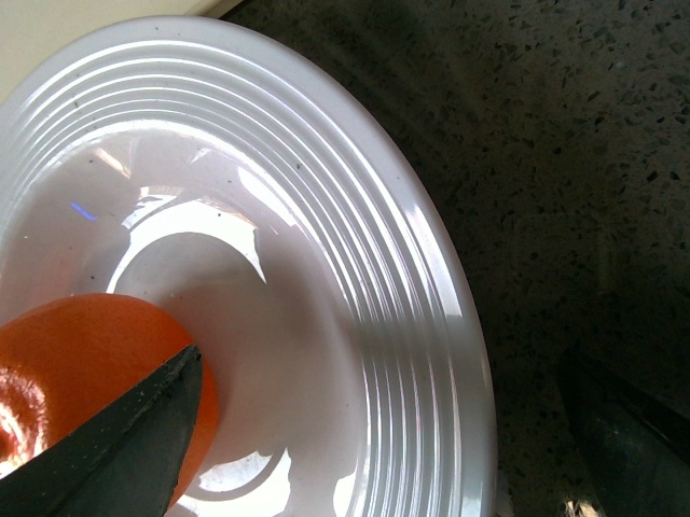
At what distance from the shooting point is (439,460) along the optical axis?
8.9cm

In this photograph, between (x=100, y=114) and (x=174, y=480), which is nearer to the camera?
(x=174, y=480)

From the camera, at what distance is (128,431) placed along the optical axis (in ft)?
0.235

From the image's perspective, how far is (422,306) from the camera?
0.090 m

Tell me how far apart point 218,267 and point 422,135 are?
0.079 metres

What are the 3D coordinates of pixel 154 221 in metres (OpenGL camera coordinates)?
(-0.068, 0.015, -0.154)

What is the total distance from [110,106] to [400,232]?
10.1 centimetres

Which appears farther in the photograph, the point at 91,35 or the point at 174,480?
the point at 91,35

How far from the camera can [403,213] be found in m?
0.089

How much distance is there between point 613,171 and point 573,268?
2.5cm

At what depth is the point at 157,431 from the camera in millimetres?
81

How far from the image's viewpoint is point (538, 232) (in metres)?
0.110

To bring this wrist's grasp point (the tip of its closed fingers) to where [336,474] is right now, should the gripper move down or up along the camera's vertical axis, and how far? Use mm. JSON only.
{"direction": "down", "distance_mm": 40}

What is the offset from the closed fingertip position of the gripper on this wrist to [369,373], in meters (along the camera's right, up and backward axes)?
(-0.002, -0.004, -0.004)

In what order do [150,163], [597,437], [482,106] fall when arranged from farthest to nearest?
[150,163], [482,106], [597,437]

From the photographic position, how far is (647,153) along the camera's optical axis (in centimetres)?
10.0

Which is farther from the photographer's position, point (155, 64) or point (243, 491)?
point (243, 491)

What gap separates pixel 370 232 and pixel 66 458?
68 mm

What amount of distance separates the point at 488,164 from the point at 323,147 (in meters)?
0.046

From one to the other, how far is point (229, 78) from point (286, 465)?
11.5 centimetres

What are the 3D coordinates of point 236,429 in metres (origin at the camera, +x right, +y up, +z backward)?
(-0.037, -0.056, -0.144)

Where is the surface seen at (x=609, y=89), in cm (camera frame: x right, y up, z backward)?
(6.4, 4.2, -10.3)

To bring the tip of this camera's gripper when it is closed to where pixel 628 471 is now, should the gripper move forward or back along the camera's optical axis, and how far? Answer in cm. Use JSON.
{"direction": "back", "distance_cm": 2.1}

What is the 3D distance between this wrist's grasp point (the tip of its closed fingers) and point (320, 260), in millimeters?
30

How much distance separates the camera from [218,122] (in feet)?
0.374

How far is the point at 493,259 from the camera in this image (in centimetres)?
11.5

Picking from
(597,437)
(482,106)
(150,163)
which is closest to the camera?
(597,437)
